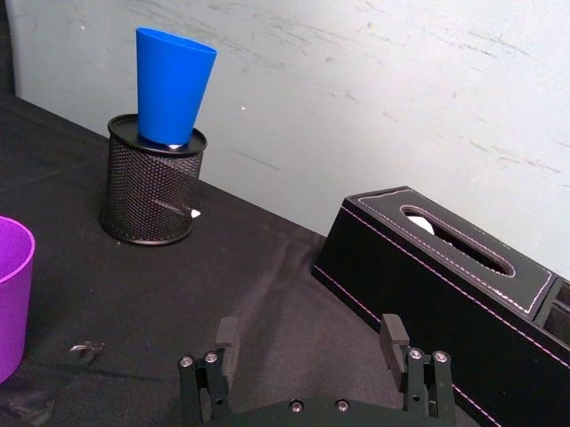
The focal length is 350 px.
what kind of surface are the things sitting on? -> they're on a surface covered with dark, slightly wrinkled cloth.
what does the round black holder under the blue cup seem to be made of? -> it looks like it's made of black metal mesh.
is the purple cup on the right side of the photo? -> no, it's on the left
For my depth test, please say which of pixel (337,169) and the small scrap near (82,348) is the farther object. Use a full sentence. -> As for pixel (337,169) and the small scrap near (82,348), the farther away is pixel (337,169).
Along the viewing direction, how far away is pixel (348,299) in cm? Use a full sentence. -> In camera coordinates, pixel (348,299) has a depth of 33.6 cm.
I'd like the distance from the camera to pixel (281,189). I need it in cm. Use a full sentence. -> Pixel (281,189) appears at a camera distance of 72.5 cm.
